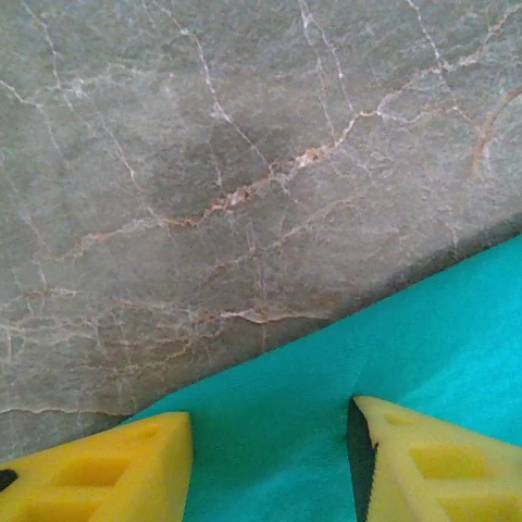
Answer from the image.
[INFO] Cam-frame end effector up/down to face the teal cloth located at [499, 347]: up
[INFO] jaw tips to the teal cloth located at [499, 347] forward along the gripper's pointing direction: 12 millimeters
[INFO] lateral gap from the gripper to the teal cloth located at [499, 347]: right by 53 millimeters
